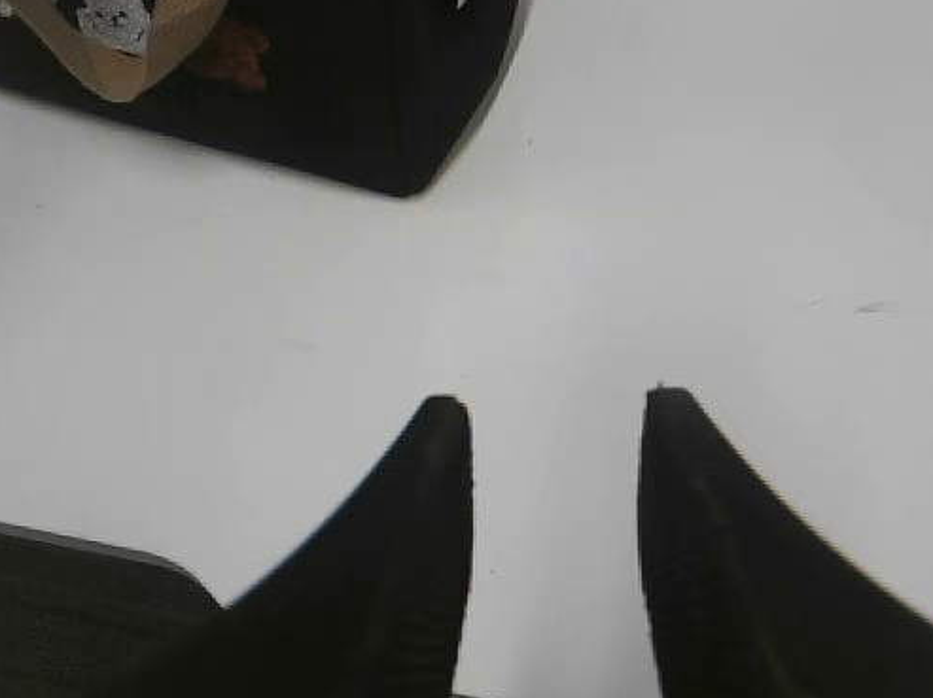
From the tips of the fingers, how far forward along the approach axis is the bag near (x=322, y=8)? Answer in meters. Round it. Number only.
0.26
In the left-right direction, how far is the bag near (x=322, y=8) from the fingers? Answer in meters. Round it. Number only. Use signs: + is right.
-0.08
